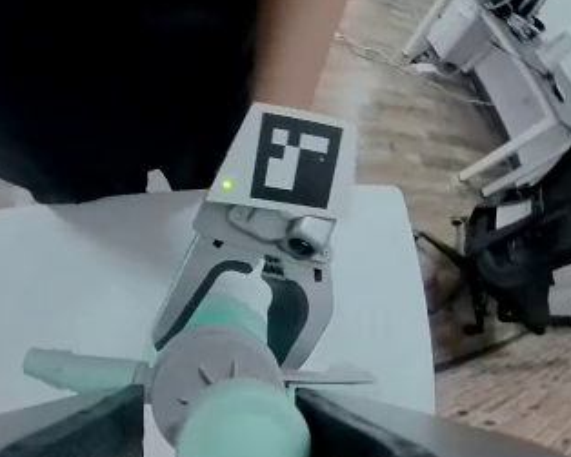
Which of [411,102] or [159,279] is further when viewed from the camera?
[411,102]

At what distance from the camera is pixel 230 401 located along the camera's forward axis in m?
0.060

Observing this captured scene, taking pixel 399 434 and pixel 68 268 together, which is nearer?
pixel 399 434

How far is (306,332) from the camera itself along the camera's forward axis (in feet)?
0.680

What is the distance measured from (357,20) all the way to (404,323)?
2.519 metres

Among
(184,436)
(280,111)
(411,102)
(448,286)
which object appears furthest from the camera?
(411,102)

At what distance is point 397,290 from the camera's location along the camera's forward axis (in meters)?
0.464

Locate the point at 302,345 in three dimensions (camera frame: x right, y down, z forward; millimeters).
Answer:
(16, 90, 207)

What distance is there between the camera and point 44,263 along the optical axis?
1.019 feet

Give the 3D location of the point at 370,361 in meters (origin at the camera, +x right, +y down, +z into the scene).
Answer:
(0.141, 0.205, 0.412)

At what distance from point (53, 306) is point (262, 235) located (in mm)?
351

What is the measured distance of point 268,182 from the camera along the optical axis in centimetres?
16.6

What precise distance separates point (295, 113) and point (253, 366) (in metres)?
0.138

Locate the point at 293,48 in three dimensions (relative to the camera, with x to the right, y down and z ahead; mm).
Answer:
(13, -166, 238)

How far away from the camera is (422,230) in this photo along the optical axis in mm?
1528

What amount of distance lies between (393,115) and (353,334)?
1.727m

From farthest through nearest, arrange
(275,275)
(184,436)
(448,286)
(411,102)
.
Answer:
(411,102), (448,286), (275,275), (184,436)

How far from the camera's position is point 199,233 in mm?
183

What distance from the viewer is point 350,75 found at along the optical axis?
5.864 feet

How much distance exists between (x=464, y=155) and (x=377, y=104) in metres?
0.726

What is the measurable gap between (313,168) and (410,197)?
5.165 ft

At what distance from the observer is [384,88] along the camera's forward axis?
1.841 meters

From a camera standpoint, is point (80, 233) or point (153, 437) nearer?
point (153, 437)
